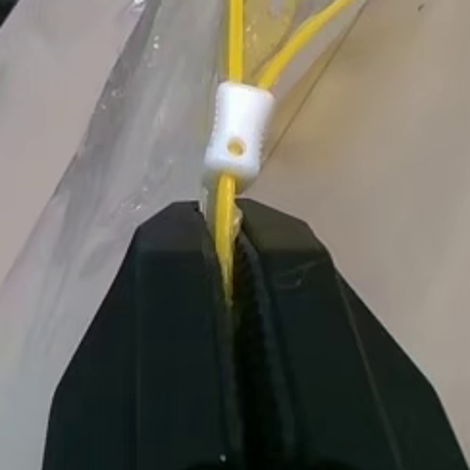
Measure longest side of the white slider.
Estimated 0.011 m.

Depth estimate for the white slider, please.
Roughly 0.092 m.

